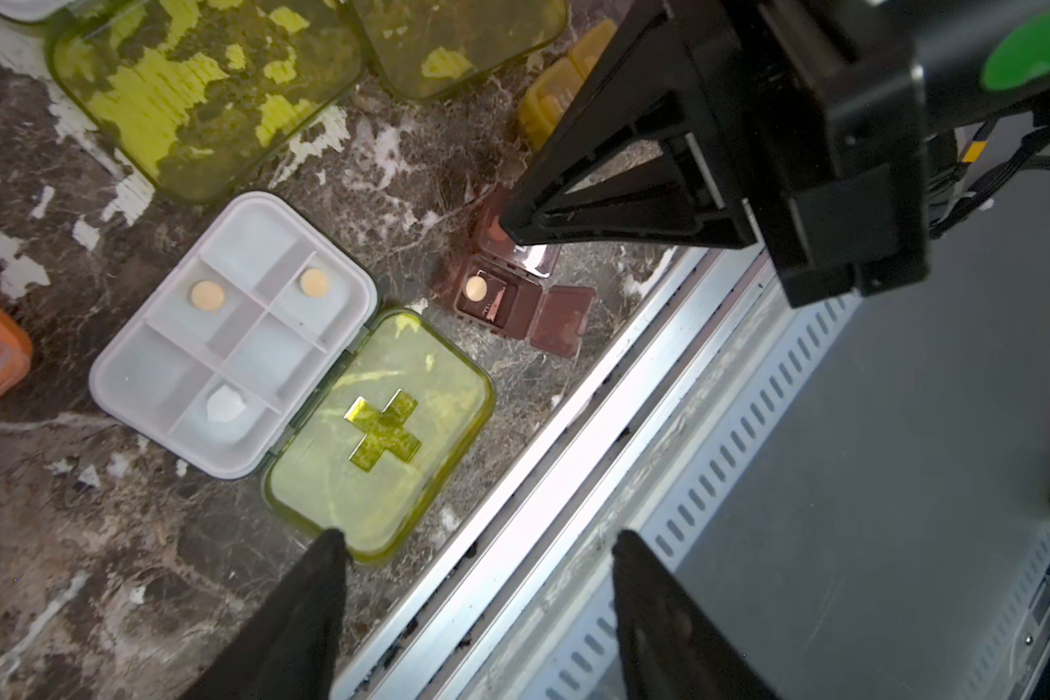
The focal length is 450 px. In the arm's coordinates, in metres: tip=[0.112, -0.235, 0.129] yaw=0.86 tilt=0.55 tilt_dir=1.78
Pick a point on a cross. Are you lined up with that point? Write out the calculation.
Cross: at (382, 434)
Spot straight below the gripper: (389, 405)
Gap right in the image ≈ -0.003 m
Gap up in the image ≈ -0.013 m
Image right, in the arm's axes = (cos(yaw), sin(yaw)) = (cos(0.86), sin(0.86)) = (0.652, 0.758)
Image up, in the arm's axes = (-sin(yaw), cos(yaw)) = (-0.758, 0.652)
Move = gap right · image right + gap up · image up = -0.003 · (0.652, 0.758) + (-0.013) · (-0.758, 0.652) = (0.008, -0.011) m
New position = tip + move = (0.112, -0.235) + (0.008, -0.011) = (0.120, -0.246) m
Length of the move = √(0.008² + (-0.011)²) = 0.014 m
Lined up (within 0.02 m)? 0.014 < 0.02, so yes
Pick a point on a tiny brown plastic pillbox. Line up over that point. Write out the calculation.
Tiny brown plastic pillbox: at (497, 306)
Spot straight below the gripper: (389, 405)
Gap right in the image ≈ 0.046 m
Gap up in the image ≈ 0.042 m
Image right, in the arm's axes = (cos(yaw), sin(yaw)) = (cos(0.86), sin(0.86)) = (0.652, 0.758)
Image up, in the arm's axes = (-sin(yaw), cos(yaw)) = (-0.758, 0.652)
Move = gap right · image right + gap up · image up = 0.046 · (0.652, 0.758) + 0.042 · (-0.758, 0.652) = (-0.002, 0.062) m
New position = tip + move = (0.112, -0.235) + (-0.002, 0.062) = (0.110, -0.173) m
Length of the move = √((-0.002)² + 0.062²) = 0.062 m
Lined up before moving (within 0.02 m)? 0.062 ≥ 0.02, so no
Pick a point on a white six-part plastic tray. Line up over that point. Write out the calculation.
White six-part plastic tray: at (231, 335)
Spot straight below the gripper: (389, 405)
Gap right in the image ≈ -0.061 m
Gap up in the image ≈ 0.034 m
Image right, in the arm's axes = (cos(yaw), sin(yaw)) = (cos(0.86), sin(0.86)) = (0.652, 0.758)
Image up, in the arm's axes = (-sin(yaw), cos(yaw)) = (-0.758, 0.652)
Move = gap right · image right + gap up · image up = -0.061 · (0.652, 0.758) + 0.034 · (-0.758, 0.652) = (-0.066, -0.024) m
New position = tip + move = (0.112, -0.235) + (-0.066, -0.024) = (0.046, -0.259) m
Length of the move = √((-0.066)² + (-0.024)²) = 0.070 m
Lined up before moving (within 0.02 m)? 0.070 ≥ 0.02, so no
